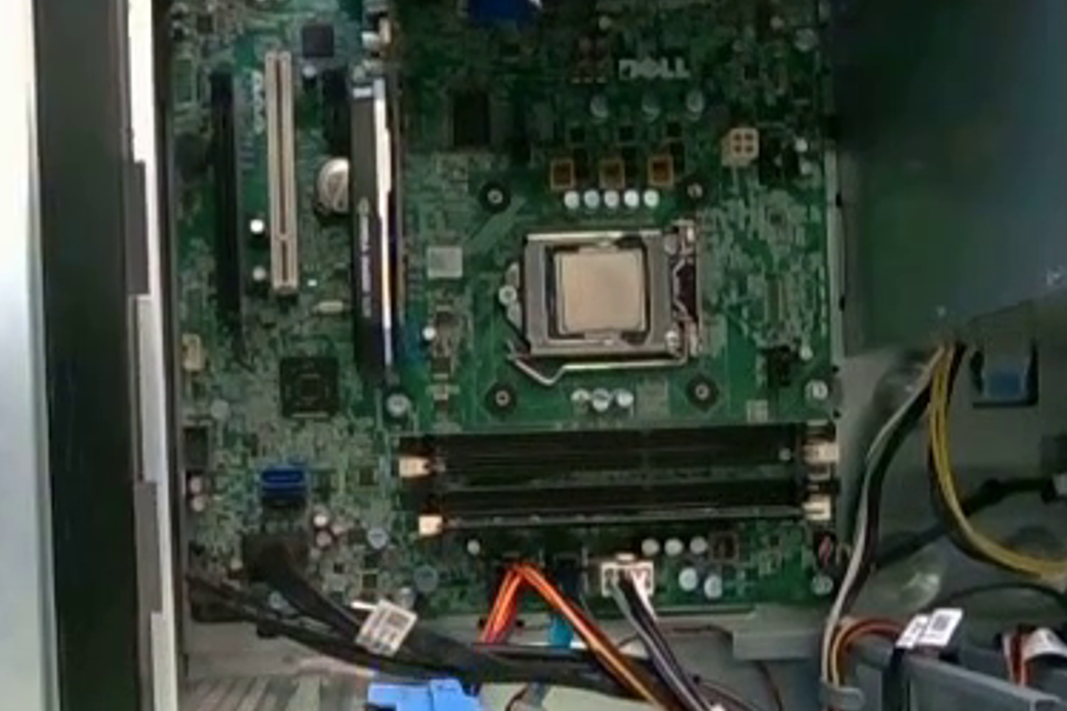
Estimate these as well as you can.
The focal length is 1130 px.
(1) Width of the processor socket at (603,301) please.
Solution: About 0.055m.
